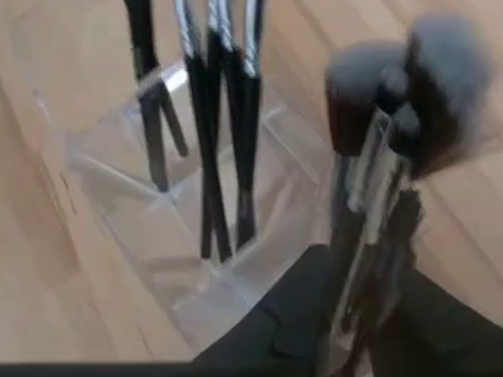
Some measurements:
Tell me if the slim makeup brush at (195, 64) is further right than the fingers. no
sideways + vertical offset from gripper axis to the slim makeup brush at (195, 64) 1.8 inches left, 1.5 inches up
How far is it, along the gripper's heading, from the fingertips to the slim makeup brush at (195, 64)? 2.5 inches
